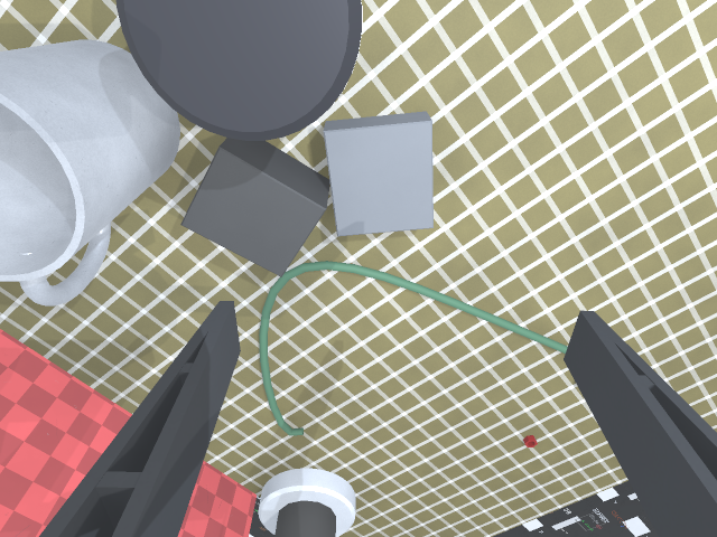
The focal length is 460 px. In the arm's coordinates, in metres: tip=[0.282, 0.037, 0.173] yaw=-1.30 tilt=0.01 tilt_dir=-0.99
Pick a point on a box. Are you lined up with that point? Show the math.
Box: pixel (381, 172)
Going straight down, the gripper lands at: (380, 168)
Error right in the picture ≈ 0.000 m
Error up in the picture ≈ -0.003 m
Picture right, in the arm's axes = (cos(yaw), sin(yaw)) = (cos(-1.30), sin(-1.30)) = (0.267, -0.964)
Picture up, in the arm's axes = (-sin(yaw), cos(yaw)) = (0.964, 0.267)
Move = error right × picture right + error up × picture up = 0.000 × (0.267, -0.964) + (-0.003) × (0.964, 0.267) = (-0.003, -0.001) m
Goal = tip + move = (0.282, 0.037) + (-0.003, -0.001) = (0.279, 0.036) m
Length of the move = √((-0.003)² + (-0.001)²) = 0.003 m
Lined up (within 0.02 m)? 0.003 < 0.02, so yes
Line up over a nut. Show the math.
Nut: pixel (530, 441)
Going straight down, the gripper lands at: (380, 168)
Error right in the picture ≈ 0.142 m
Error up in the picture ≈ -0.243 m
Picture right, in the arm's axes = (cos(yaw), sin(yaw)) = (cos(-1.30), sin(-1.30)) = (0.267, -0.964)
Picture up, in the arm's axes = (-sin(yaw), cos(yaw)) = (0.964, 0.267)
Move = error right × picture right + error up × picture up = 0.142 × (0.267, -0.964) + (-0.243) × (0.964, 0.267) = (-0.196, -0.202) m
Goal = tip + move = (0.282, 0.037) + (-0.196, -0.202) = (0.086, -0.165) m
Length of the move = √((-0.196)² + (-0.202)²) = 0.281 m
Lined up before the move (within 0.02 m)? 0.281 ≥ 0.02, so no
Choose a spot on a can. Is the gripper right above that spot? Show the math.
Can: pixel (245, 59)
Going straight down, the gripper lands at: (380, 168)
Error right in the picture ≈ -0.049 m
Error up in the picture ≈ 0.061 m
Picture right, in the arm's axes = (cos(yaw), sin(yaw)) = (cos(-1.30), sin(-1.30)) = (0.267, -0.964)
Picture up, in the arm's axes = (-sin(yaw), cos(yaw)) = (0.964, 0.267)
Move = error right × picture right + error up × picture up = -0.049 × (0.267, -0.964) + 0.061 × (0.964, 0.267) = (0.046, 0.064) m
Goal = tip + move = (0.282, 0.037) + (0.046, 0.064) = (0.328, 0.101) m
Length of the move = √(0.046² + 0.064²) = 0.079 m
Lined up (within 0.02 m)? 0.079 ≥ 0.02, so no
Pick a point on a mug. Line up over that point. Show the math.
Mug: pixel (92, 147)
Going straight down, the gripper lands at: (380, 168)
Error right in the picture ≈ -0.116 m
Error up in the picture ≈ 0.027 m
Picture right, in the arm's axes = (cos(yaw), sin(yaw)) = (cos(-1.30), sin(-1.30)) = (0.267, -0.964)
Picture up, in the arm's axes = (-sin(yaw), cos(yaw)) = (0.964, 0.267)
Move = error right × picture right + error up × picture up = -0.116 × (0.267, -0.964) + 0.027 × (0.964, 0.267) = (-0.005, 0.119) m
Goal = tip + move = (0.282, 0.037) + (-0.005, 0.119) = (0.277, 0.156) m
Length of the move = √((-0.005)² + 0.119²) = 0.119 m
Lined up before the move (within 0.02 m)? 0.119 ≥ 0.02, so no
